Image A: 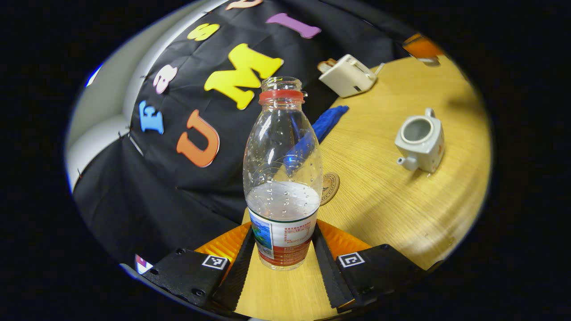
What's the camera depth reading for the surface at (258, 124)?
9.6 centimetres
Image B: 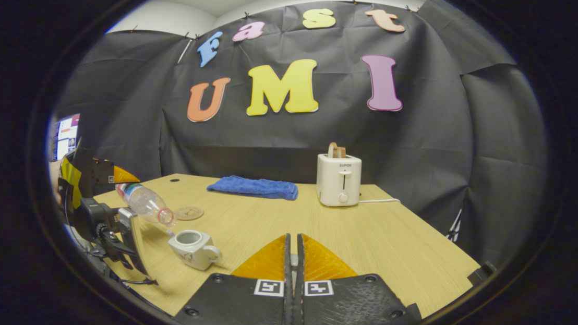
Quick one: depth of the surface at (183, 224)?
33.6 centimetres
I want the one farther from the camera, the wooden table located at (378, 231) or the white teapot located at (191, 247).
the wooden table
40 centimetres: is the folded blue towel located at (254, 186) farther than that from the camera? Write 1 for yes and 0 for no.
1
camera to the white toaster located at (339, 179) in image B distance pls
47.2 centimetres
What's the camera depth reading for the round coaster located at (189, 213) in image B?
39.8 centimetres
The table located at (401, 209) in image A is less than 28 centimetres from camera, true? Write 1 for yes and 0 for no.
1
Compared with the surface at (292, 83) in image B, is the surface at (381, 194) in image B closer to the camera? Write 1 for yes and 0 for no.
1
